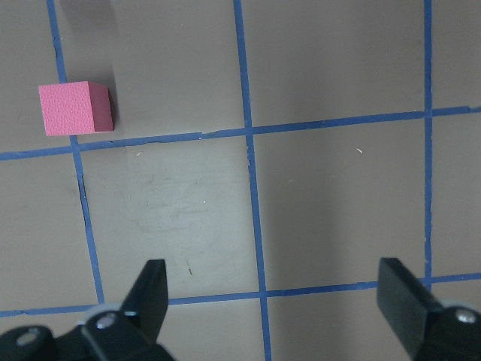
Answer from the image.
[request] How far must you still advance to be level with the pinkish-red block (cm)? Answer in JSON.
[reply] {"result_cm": 26.8}
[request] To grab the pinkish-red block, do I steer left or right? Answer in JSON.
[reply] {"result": "left"}
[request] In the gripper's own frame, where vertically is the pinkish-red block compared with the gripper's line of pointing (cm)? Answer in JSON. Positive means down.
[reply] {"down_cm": -6.7}
